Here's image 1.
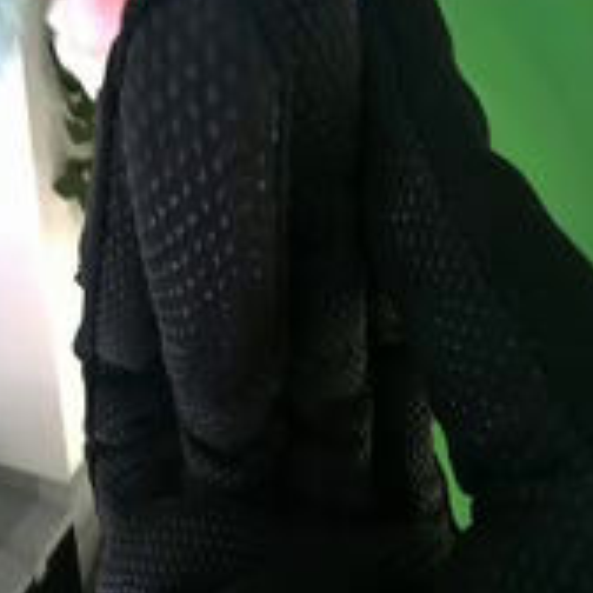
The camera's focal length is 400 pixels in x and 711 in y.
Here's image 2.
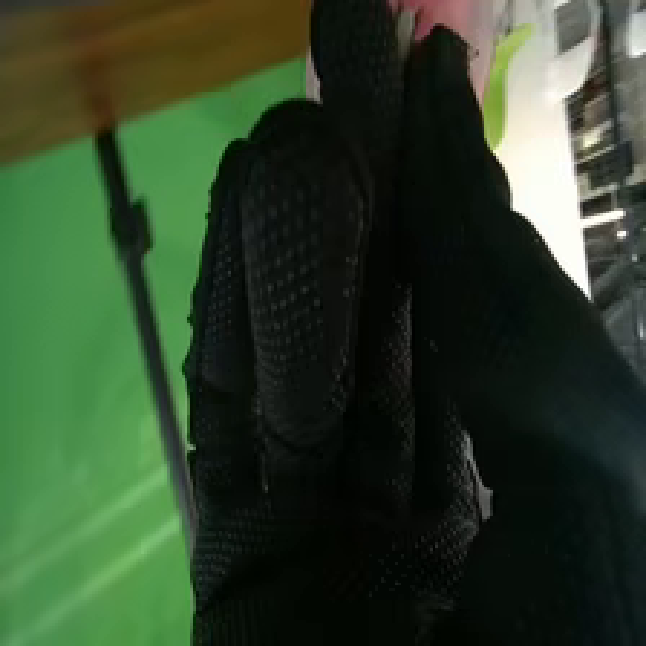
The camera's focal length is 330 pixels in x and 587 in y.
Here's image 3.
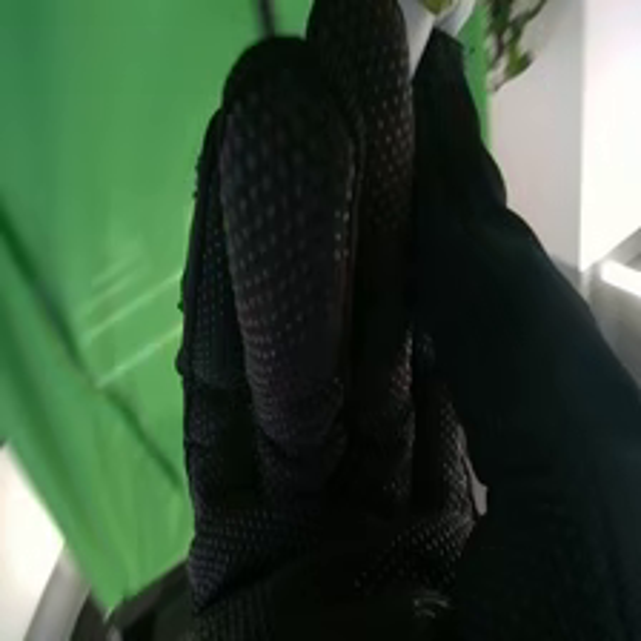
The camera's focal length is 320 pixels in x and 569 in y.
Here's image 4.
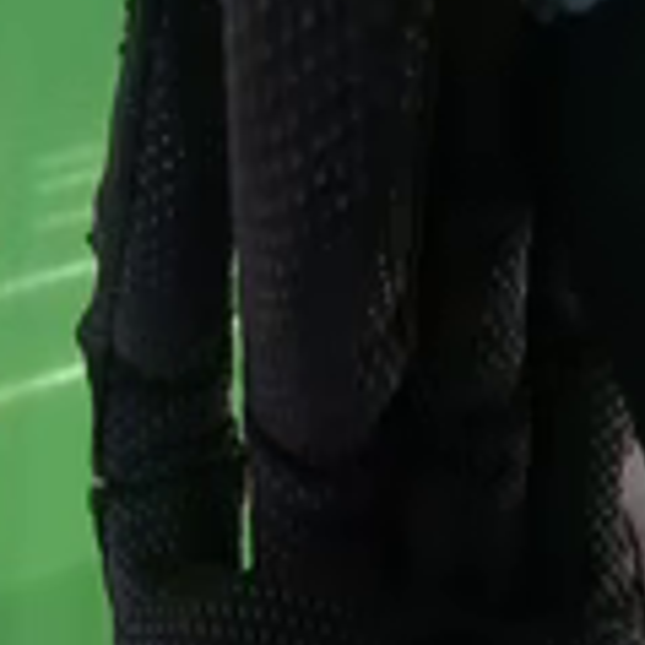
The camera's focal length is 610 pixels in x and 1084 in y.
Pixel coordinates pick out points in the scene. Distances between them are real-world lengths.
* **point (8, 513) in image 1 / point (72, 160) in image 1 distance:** 1.70m
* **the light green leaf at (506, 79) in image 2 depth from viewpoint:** 2.56m
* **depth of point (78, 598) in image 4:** 1.35m
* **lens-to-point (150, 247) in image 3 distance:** 1.13m
